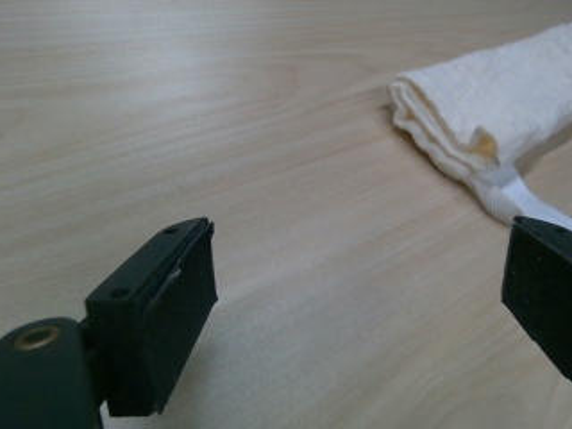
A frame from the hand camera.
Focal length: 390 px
The towel at [515, 99] has a depth from the camera of twenty-one centimetres.
The tag at [540, 208] sits nineteen centimetres from the camera.
The camera is separated from the spot at [231, 349] by twelve centimetres.
Seen from the camera, the spot at [34, 238] lies at a depth of thirteen centimetres.
The estimated distance from the towel at [515, 99] to the spot at [454, 247] is eleven centimetres.
The depth at the spot at [86, 86] is seventeen centimetres.
